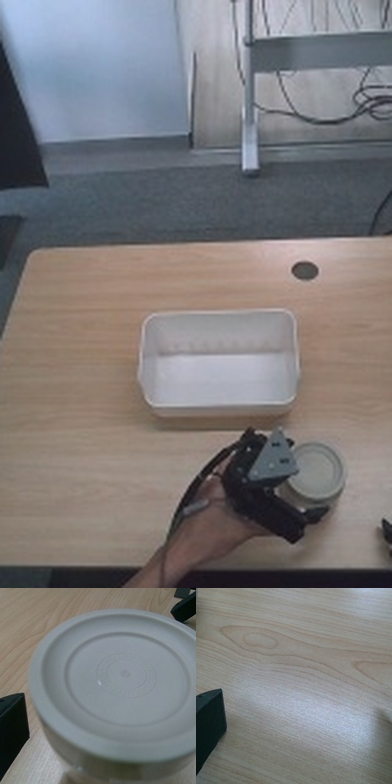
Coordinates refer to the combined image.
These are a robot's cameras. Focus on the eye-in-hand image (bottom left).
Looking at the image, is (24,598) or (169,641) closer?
(169,641)

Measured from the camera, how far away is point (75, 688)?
0.076m

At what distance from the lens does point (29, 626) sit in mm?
240

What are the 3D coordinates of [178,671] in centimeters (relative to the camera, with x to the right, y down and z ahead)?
(3.5, -0.6, 8.2)

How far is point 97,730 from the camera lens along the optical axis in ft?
0.204

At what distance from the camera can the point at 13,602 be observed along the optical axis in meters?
0.275

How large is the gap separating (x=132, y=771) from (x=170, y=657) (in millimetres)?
54

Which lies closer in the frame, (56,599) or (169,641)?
(169,641)

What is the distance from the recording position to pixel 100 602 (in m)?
0.275

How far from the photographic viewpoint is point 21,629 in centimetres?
23.6

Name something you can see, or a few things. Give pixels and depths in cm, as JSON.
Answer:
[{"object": "lidded round tub", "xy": [131, 692], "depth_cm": 7.6}]

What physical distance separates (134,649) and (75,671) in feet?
0.100

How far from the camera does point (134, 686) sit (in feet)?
0.255

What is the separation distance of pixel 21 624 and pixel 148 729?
231mm

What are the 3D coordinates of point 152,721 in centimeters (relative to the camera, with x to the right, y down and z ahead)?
(1.9, 1.2, 6.6)

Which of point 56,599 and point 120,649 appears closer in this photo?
point 120,649

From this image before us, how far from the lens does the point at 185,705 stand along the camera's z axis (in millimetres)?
71

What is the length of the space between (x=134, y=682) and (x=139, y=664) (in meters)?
0.011
